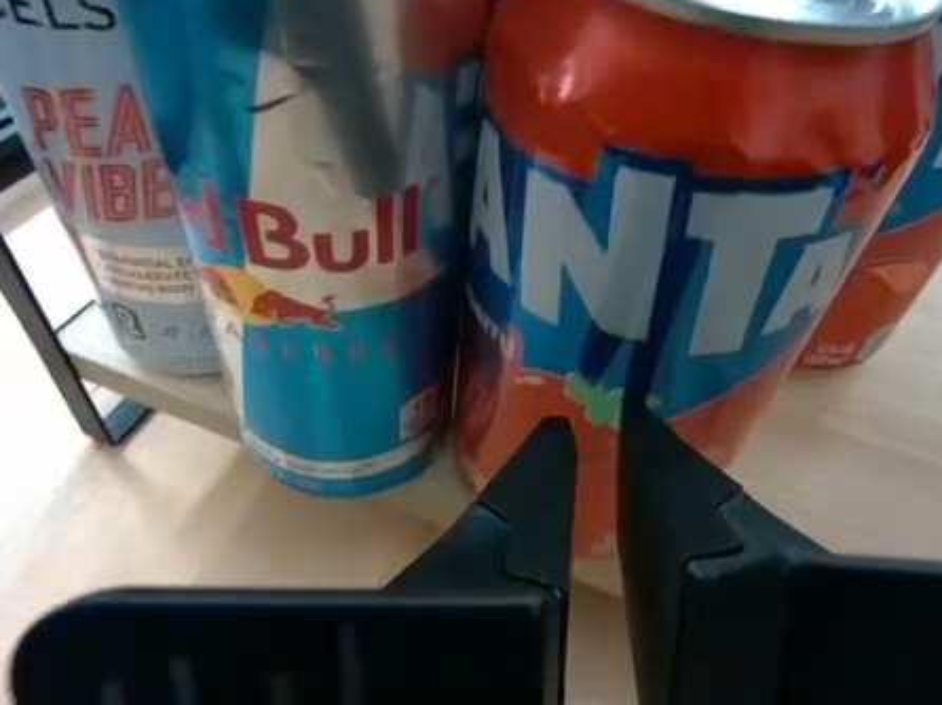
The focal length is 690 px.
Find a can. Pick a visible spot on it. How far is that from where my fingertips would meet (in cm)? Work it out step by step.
Where the fingertips would meet: pixel (574, 450), depth ~ 11.0 cm
Can: pixel (710, 70), depth ~ 8.0 cm
Forward = object depth - fingertip depth = 8.0 - 11.0 = -3.0 cm
Right of the fingertips ~ 1.3 cm
Down from the fingertips ~ -5.0 cm
Distance = sqrt(forward**2 + right**2 + down**2) = sqrt((-3.0)**2 + 1.3**2 + (-5.0)**2) = 6.0 cm
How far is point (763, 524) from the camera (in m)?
0.068
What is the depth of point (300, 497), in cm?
21.5
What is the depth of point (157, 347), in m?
0.172
